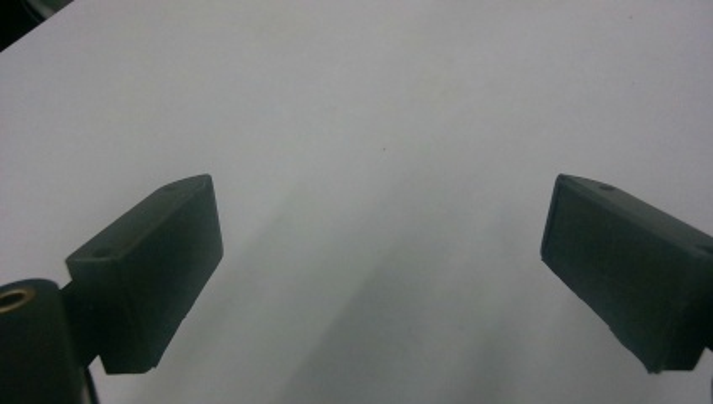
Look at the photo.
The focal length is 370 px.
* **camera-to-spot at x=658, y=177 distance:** 131 millimeters
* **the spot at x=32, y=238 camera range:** 180 millimeters
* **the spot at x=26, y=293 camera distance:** 60 millimeters
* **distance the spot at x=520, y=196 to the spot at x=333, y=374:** 93 millimeters
